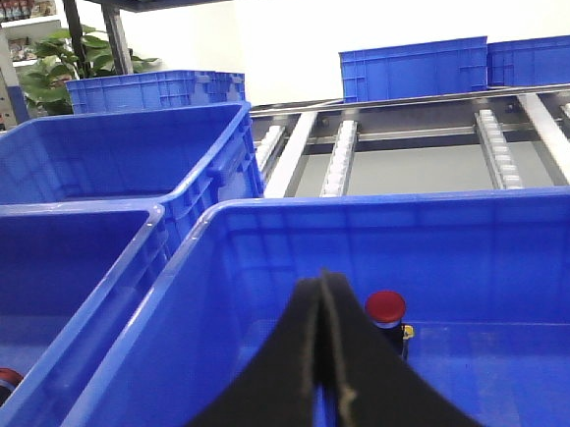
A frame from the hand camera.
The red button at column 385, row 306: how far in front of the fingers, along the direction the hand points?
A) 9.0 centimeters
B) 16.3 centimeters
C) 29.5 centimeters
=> C
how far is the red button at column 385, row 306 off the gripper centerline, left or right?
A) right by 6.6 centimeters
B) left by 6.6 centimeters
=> A
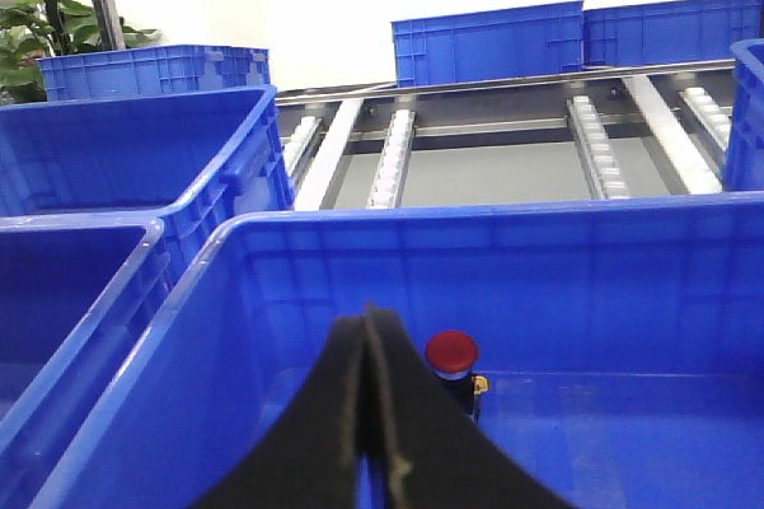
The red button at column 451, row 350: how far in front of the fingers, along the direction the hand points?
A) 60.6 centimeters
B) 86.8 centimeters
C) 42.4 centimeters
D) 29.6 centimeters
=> D
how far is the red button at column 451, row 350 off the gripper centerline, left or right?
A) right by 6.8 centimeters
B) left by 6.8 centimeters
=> A
